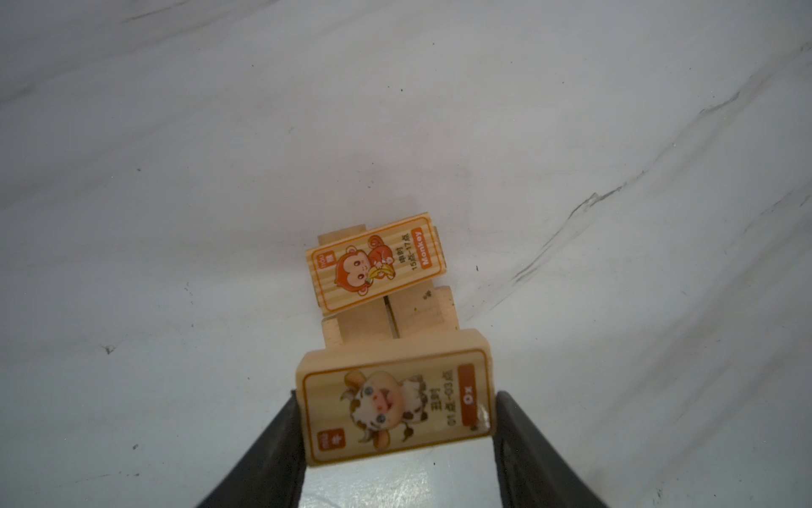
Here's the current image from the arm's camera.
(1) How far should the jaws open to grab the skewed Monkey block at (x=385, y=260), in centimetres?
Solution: 2.8 cm
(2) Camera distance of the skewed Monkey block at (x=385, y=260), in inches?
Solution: 5.1 in
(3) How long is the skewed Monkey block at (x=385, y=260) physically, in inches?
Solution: 2.3 in
